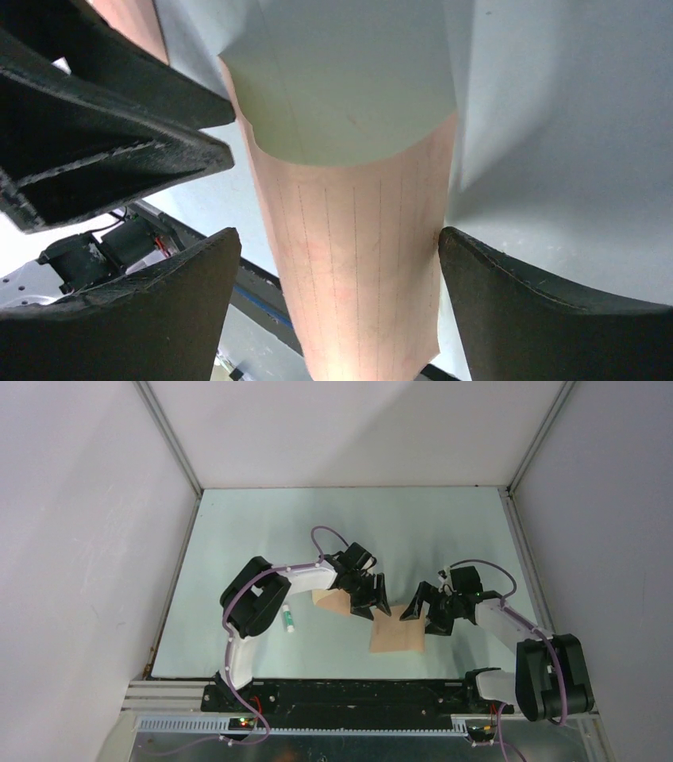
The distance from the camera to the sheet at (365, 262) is 14 cm.
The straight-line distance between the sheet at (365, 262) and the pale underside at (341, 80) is 8 cm.
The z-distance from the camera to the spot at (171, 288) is 9 cm.
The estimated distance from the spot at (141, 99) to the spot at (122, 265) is 39 cm.
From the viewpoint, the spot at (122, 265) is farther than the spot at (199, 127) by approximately 28 cm.
